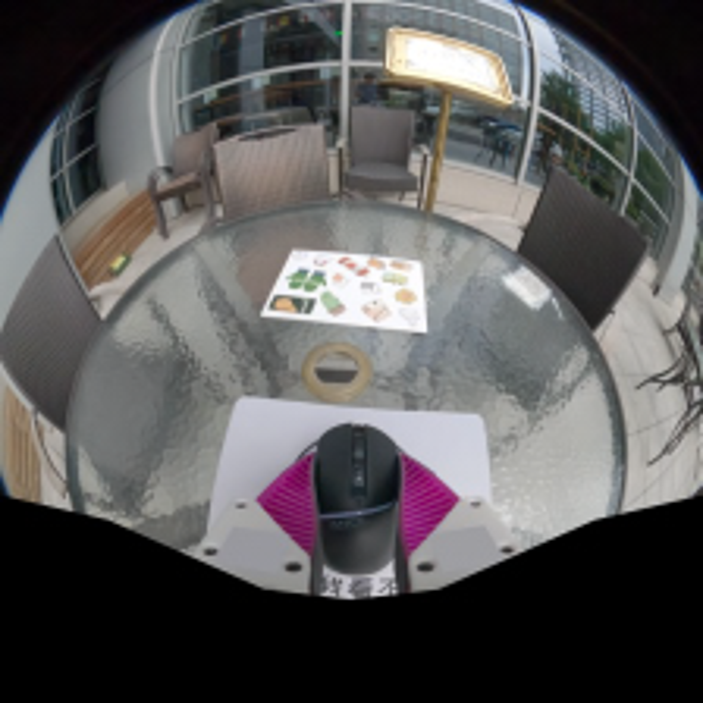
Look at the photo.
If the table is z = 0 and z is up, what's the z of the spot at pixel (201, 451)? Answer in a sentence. The spot at pixel (201, 451) is 0.0 centimetres above the table.
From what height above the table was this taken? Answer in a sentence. The lens's height over the table is 26.0 centimetres.
